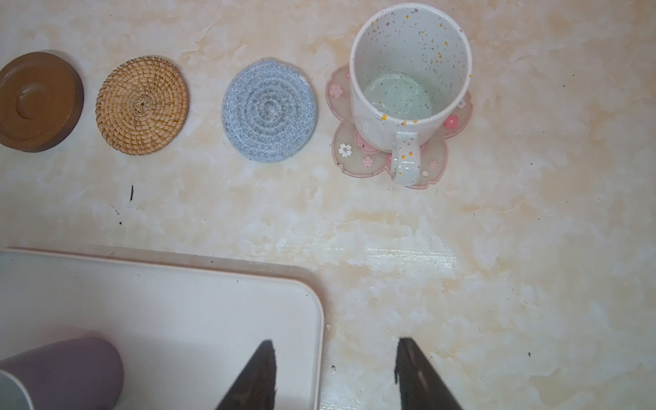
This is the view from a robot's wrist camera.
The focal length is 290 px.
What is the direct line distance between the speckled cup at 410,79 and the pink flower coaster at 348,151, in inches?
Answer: about 3.7 in
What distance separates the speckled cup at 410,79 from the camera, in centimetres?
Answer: about 29.0 cm
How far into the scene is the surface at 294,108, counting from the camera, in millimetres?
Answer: about 308 mm
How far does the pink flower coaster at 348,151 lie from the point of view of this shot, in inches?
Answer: about 11.9 in
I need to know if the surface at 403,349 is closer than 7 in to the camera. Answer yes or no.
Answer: yes
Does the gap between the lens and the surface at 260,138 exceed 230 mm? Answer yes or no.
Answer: yes
